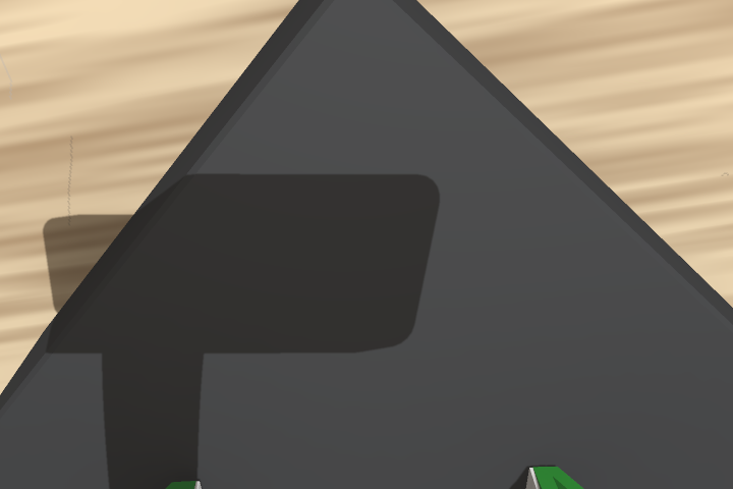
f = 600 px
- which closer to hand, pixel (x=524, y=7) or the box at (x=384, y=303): The box.
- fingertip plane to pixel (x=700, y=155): 5 centimeters.
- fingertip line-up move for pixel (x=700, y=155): Right 8 centimeters, up 4 centimeters.
